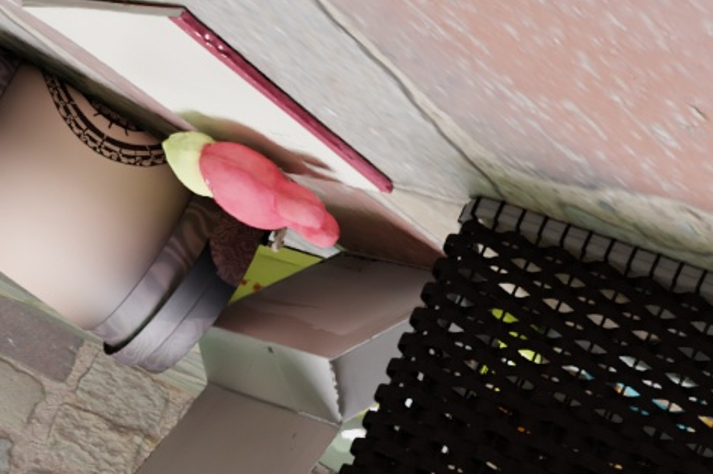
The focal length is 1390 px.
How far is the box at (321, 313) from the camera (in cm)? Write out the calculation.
Opposite edges: (221, 315), (394, 351)
Physical size ≈ 16.6 cm
Size in the image = √((394 - 221)² + (351 - 315)²) = 177 px
Depth = focal length · physical size / size in the image = 1390 · 16.6 / 177 = 130.4 cm
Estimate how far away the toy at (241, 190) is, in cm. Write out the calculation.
Opposite edges: (170, 136), (337, 243)
Physical size ≈ 13.6 cm
Size in the image = √((337 - 170)² + (243 - 136)²) = 198 px
Depth = focal length · physical size / size in the image = 1390 · 13.6 / 198 = 95.5 cm
